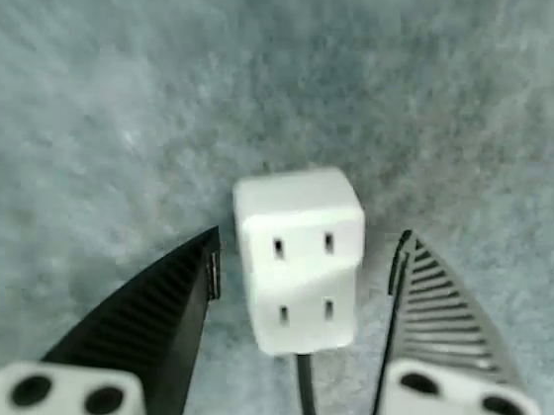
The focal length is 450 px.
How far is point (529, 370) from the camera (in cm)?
18.2
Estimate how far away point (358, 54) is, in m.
0.102
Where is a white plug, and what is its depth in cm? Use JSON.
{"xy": [300, 219], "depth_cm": 10.7}
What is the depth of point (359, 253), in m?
0.113
